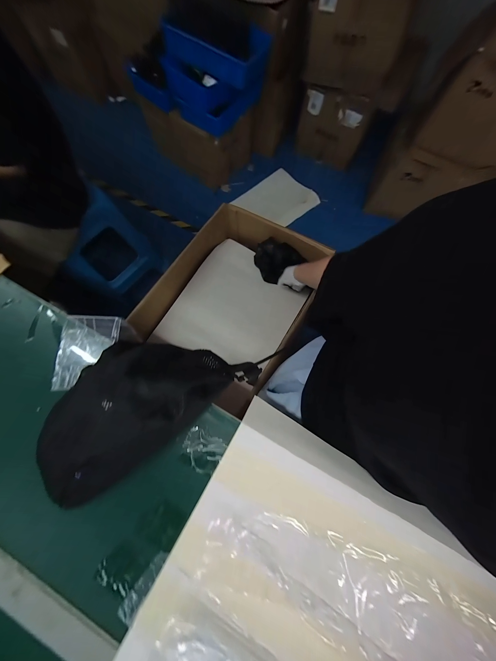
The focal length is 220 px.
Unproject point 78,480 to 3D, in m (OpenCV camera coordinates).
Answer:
(-0.216, 0.192, 0.279)

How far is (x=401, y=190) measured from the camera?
1.122 m

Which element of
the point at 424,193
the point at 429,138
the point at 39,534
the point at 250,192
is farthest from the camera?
the point at 250,192

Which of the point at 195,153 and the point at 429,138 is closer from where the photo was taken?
the point at 429,138

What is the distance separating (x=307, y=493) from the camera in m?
0.322

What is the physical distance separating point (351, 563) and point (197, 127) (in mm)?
1512

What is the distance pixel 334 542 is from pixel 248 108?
4.712 ft

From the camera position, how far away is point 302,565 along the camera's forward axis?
29.5cm

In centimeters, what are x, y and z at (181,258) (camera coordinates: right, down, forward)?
(-20.5, -22.1, 67.0)

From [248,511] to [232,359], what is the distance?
18.57 inches

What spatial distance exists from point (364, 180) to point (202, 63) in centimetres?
87.3

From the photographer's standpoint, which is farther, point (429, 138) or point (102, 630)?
point (429, 138)

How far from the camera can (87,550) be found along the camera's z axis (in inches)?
12.13

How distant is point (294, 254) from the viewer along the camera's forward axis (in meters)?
0.757

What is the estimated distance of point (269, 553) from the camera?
0.293 metres

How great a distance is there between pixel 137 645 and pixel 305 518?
0.242 metres

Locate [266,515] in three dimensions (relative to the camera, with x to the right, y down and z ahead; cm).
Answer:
(2.6, 26.5, 31.2)

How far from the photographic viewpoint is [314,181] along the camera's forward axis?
1.283 meters

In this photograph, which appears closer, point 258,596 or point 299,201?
point 258,596

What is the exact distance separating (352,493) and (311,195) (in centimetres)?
146.3

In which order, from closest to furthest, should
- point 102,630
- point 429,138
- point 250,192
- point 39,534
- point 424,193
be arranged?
point 102,630
point 39,534
point 429,138
point 424,193
point 250,192

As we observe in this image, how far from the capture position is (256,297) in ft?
2.551

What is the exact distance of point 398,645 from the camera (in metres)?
0.268
